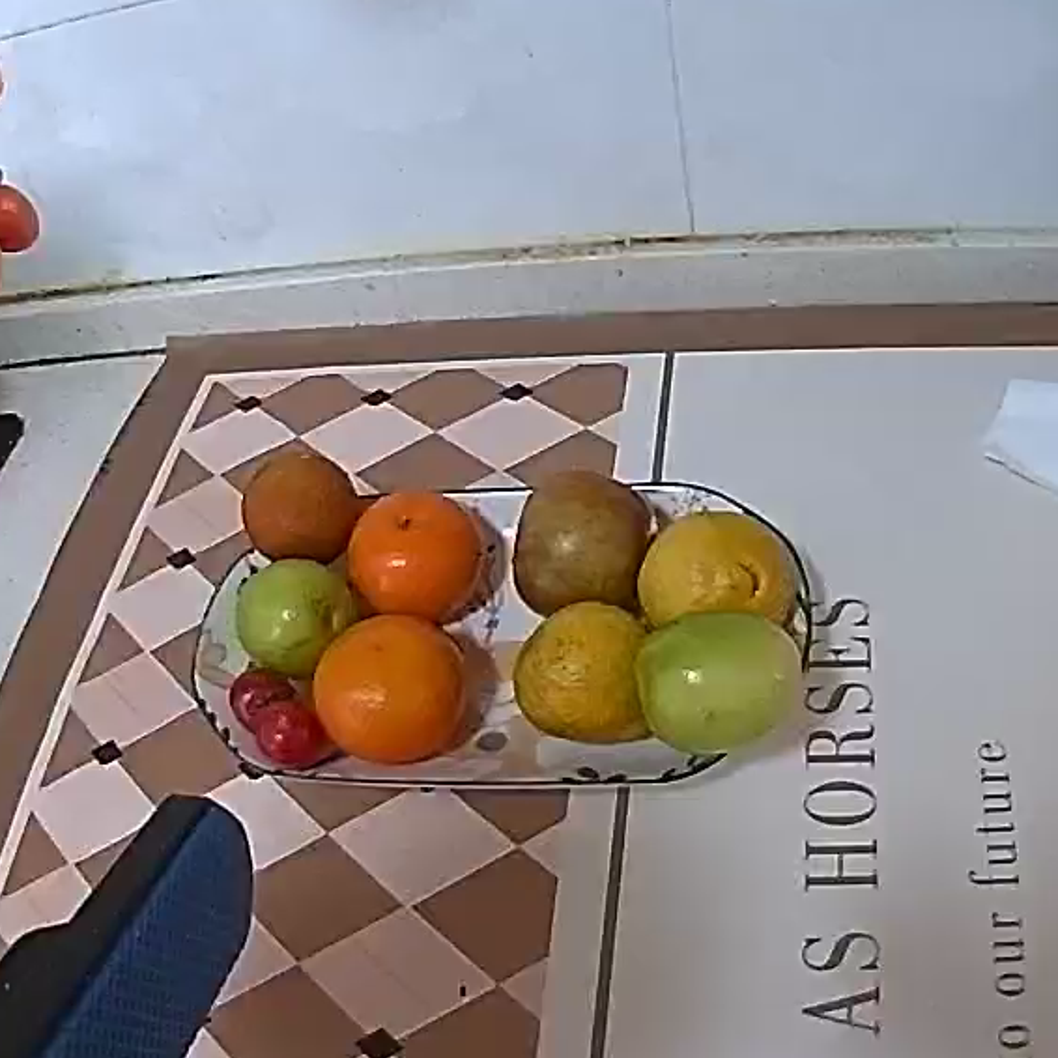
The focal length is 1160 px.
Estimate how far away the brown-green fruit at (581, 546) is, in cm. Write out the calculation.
Real size ≈ 5.7 cm
Endpoints: (513, 529), (641, 562)
Apparent size = √((641 − 513)² + (562 − 529)²) = 132 px
Distance from the camera = focal length × real size ÷ apparent size = 1160 × 5.7 ÷ 132 = 50.1 cm
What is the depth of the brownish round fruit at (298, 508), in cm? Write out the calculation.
Real size ≈ 5.2 cm
Endpoints: (271, 558), (326, 458)
Apparent size = √((326 − 271)² + (558 − 458)²) = 114 px
Distance from the camera = focal length × real size ÷ apparent size = 1160 × 5.2 ÷ 114 = 52.9 cm
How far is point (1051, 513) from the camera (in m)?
0.54
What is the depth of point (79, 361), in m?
0.70
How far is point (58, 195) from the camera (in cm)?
62.6
